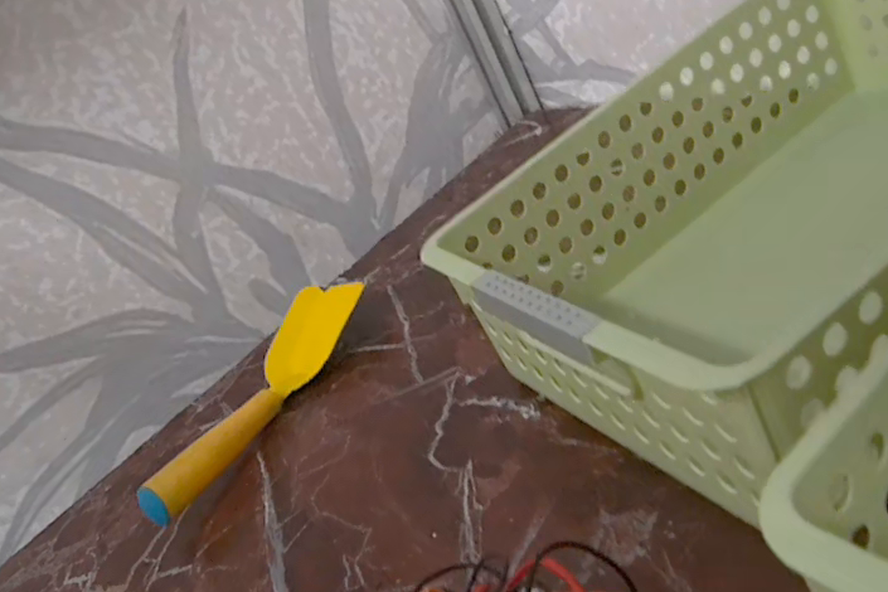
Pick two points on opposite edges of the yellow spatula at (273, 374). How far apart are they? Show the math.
Real size ≈ 19.7 cm
Endpoints: (154, 523), (347, 283)
Apparent size = √((347 − 154)² + (523 − 283)²) = 308 px
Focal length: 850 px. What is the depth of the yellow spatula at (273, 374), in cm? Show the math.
Depth = focal length × real size / apparent size = 850 × 19.7 / 308 = 54.4 cm
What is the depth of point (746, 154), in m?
0.476
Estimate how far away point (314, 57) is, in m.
0.726
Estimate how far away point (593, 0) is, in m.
0.685
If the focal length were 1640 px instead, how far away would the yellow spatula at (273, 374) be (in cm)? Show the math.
Depth = focal length × real size / apparent size = 1640 × 19.7 / 308 = 104.9 cm
